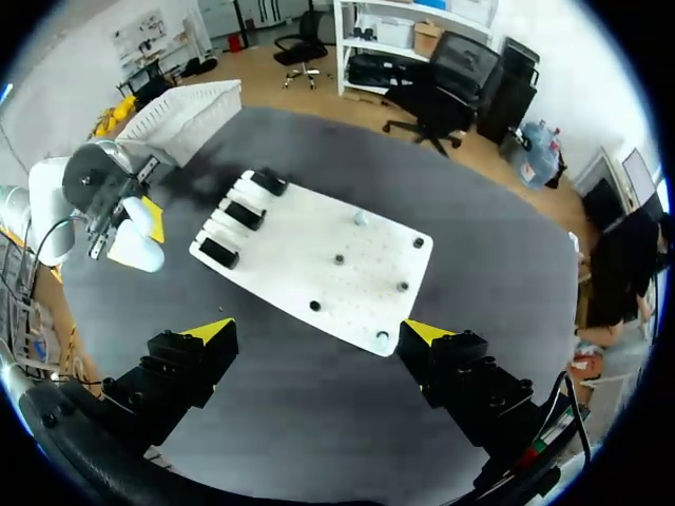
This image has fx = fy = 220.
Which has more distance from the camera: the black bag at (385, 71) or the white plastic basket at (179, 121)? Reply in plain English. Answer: Between the white plastic basket at (179, 121) and the black bag at (385, 71), the more distant from the lens is the black bag.
